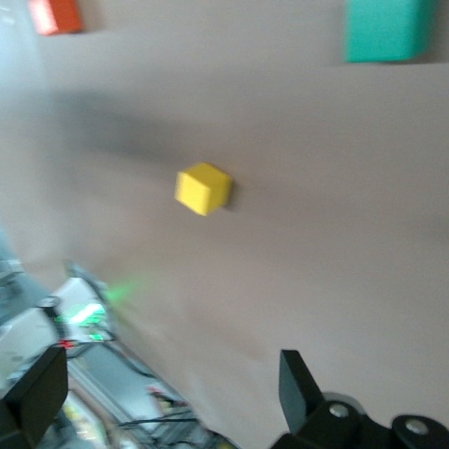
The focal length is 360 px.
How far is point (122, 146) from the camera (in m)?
0.640
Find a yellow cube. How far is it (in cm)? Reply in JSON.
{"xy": [204, 186], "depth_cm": 47.2}
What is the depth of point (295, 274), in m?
0.499
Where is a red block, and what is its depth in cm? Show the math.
Pixel: (54, 16)
Endpoints: (33, 17), (79, 17)
Apparent size = 79 - 33 = 46 px
True size ≈ 7.5 cm
Depth = focal length * true size / apparent size = 360 * 7.5 / 46 = 58.7 cm
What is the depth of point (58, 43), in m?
0.635
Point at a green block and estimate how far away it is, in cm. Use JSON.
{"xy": [387, 30], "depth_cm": 26.6}
